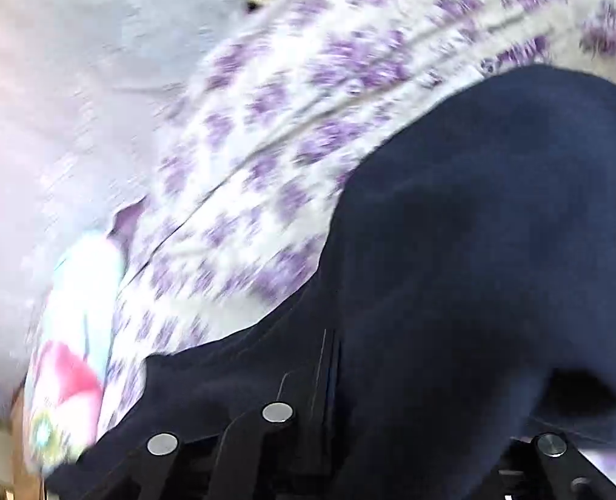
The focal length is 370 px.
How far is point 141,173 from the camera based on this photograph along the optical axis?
50.0 cm

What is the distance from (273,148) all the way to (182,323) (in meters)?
0.199

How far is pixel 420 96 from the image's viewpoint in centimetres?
23.1

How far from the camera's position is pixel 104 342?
1.751ft

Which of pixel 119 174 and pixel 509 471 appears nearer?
pixel 509 471

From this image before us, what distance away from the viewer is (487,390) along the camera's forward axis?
68 mm

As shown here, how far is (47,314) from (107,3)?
0.486 metres

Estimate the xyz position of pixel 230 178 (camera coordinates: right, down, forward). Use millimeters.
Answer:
(-77, -69, 358)

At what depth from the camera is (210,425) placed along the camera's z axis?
0.209 metres

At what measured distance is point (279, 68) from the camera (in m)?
0.308

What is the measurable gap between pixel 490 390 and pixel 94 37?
0.486 meters

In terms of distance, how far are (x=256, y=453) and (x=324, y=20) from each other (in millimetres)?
329

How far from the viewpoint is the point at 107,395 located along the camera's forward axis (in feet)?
1.542

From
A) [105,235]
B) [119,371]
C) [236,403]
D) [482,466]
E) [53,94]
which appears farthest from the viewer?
[105,235]

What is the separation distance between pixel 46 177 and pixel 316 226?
50.4cm

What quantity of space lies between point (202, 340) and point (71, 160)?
1.230 feet

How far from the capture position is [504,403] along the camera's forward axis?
0.214ft

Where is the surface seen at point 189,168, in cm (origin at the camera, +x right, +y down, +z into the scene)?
(-12.9, -8.6, 38.3)

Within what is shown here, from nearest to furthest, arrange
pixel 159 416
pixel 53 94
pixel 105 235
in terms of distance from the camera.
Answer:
pixel 159 416
pixel 53 94
pixel 105 235

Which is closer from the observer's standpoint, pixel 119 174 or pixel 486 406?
pixel 486 406

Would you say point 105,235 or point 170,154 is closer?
point 170,154

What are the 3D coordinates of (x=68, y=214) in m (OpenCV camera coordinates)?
(-0.415, -0.058, 0.548)

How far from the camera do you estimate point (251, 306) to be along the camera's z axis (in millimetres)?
282
